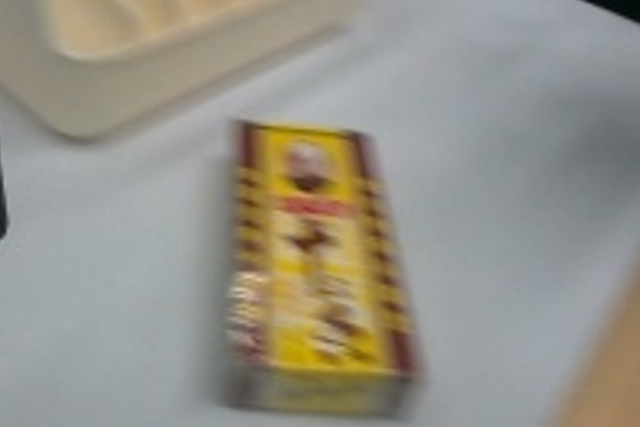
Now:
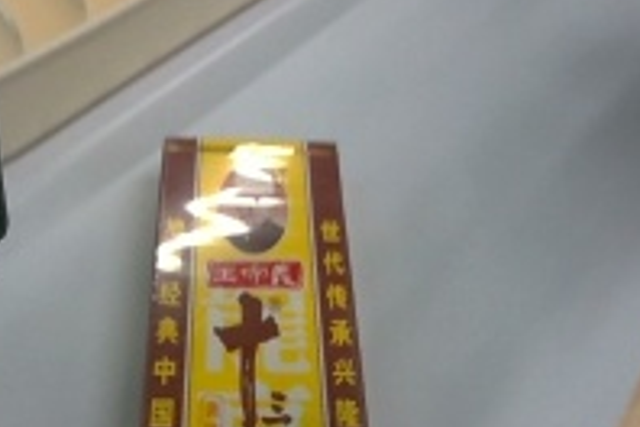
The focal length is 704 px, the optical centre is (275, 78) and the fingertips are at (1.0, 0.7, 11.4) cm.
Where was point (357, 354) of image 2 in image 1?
[400, 263]
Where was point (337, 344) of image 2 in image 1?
[384, 253]
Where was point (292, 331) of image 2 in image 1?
[347, 243]
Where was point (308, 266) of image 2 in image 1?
[356, 205]
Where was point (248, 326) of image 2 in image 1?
[313, 237]
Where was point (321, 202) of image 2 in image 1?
[363, 166]
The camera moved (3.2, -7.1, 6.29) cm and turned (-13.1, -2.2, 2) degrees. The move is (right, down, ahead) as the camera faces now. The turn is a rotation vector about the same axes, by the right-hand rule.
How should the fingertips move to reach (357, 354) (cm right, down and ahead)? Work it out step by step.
Match in image 1: (400, 263)
Lens distortion: small
Without the rotation = (400, 263) rotated by (13.1, 2.2, -2) degrees = (427, 94)
Shift in y = 94 − 354 = -260 px
Pixels from centre = 94 − 78 = 16 px
Depth = (focal length × move down − pixels from centre × move ahead) / shift = (704 × (-7.1) − 16 × 6.29) / (-260) = (-4998.4 − 100.64) / (-260) = -5099.04 / (-260) = 19.6 cm
Right of the camera = (x − centre x) × depth / focal length = (357 − 275) × 19.6 / 704 = 2.3 cm
Down from the camera = (y − centre y) × depth / focal length = (354 − 78) × 19.6 / 704 = 7.7 cm
From the fingertips = (right, down, depth) − fingertips = (2.3, 7.7, 19.6) − (1.0, 0.7, 11.4) = (1.3, 7.0, 8.2) cm
Would the fingertips close on that exact spot? no
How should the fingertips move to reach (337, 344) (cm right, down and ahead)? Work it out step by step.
Match in image 1: (384, 253)
Lens distortion: small
Without the rotation = (384, 253) rotated by (13.1, 2.2, -2) degrees = (412, 85)
Shift in y = 85 − 344 = -259 px
Pixels from centre = 85 − 78 = 7 px
Depth = (focal length × move down − pixels from centre × move ahead) / shift = (704 × (-7.1) − 7 × 6.29) / (-259) = (-4998.4 − 44.03) / (-259) = -5042.43 / (-259) = 19.5 cm
Right of the camera = (x − centre x) × depth / focal length = (337 − 275) × 19.5 / 704 = 1.7 cm
Down from the camera = (y − centre y) × depth / focal length = (344 − 78) × 19.5 / 704 = 7.4 cm
From the fingertips = (right, down, depth) − fingertips = (1.7, 7.4, 19.5) − (1.0, 0.7, 11.4) = (0.7, 6.7, 8.1) cm
Would the fingertips close on that exact spot? no
